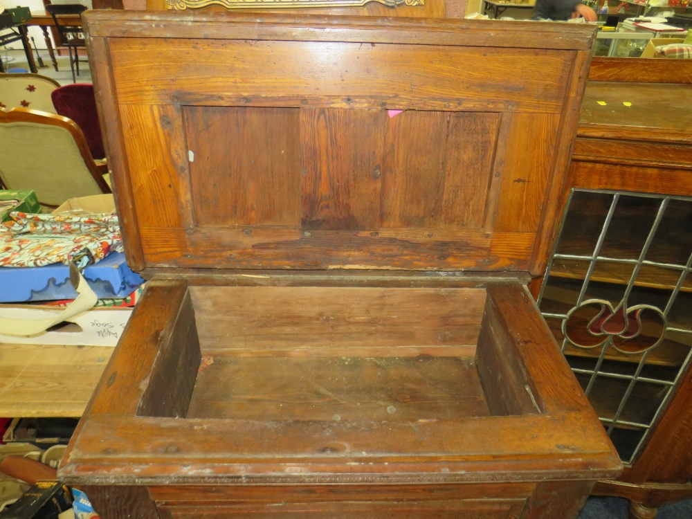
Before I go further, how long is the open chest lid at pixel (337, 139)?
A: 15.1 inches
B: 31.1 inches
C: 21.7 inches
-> B: 31.1 inches
